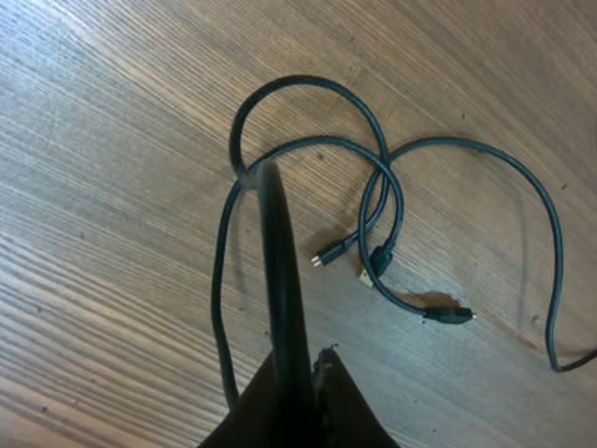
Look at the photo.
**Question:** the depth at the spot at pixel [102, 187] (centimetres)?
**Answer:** Approx. 25.9 cm

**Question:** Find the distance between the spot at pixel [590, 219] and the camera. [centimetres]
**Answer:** Approx. 36.7 cm

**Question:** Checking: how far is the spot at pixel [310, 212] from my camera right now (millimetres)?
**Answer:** Approx. 297 mm

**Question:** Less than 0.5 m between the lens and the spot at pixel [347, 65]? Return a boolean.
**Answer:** True

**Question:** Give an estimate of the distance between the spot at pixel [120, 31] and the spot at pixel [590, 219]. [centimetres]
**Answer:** Approx. 41.5 cm

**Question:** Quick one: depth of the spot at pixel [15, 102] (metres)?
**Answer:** Approx. 0.238 m

